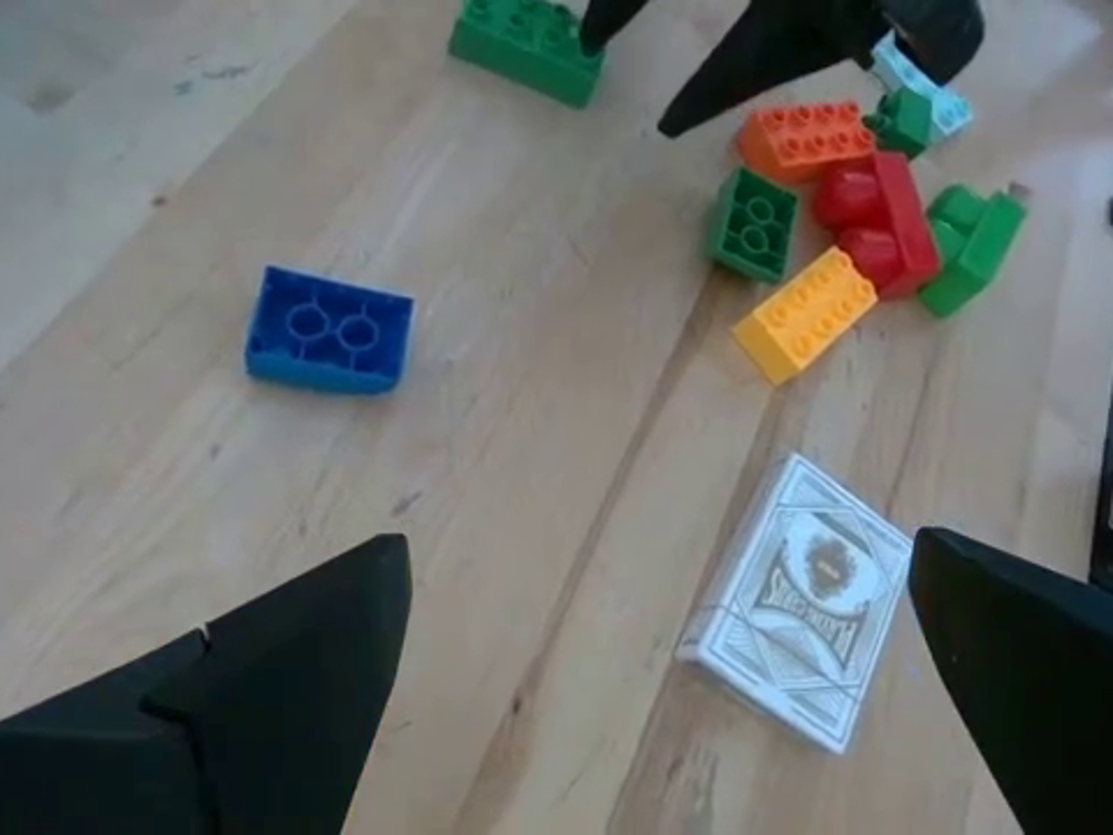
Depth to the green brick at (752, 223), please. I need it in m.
0.32 meters

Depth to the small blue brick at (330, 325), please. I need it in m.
0.25 meters

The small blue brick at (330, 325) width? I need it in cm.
5 centimeters

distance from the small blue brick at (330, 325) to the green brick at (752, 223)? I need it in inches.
7 inches

